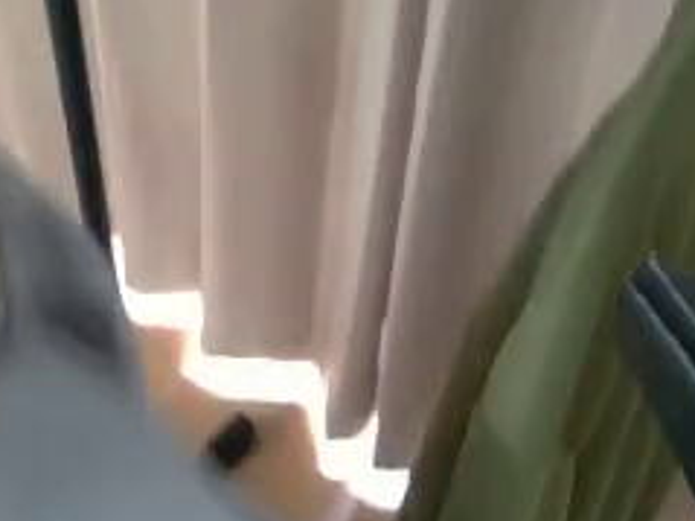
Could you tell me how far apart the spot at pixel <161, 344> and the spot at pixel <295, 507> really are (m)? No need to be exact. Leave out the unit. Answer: 0.31
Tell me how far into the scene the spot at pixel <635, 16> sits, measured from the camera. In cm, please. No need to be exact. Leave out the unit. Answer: 65
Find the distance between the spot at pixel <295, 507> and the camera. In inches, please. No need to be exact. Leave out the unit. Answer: 43
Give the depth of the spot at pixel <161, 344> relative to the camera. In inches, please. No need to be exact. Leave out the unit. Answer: 49
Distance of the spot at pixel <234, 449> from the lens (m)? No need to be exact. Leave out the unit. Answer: 1.14
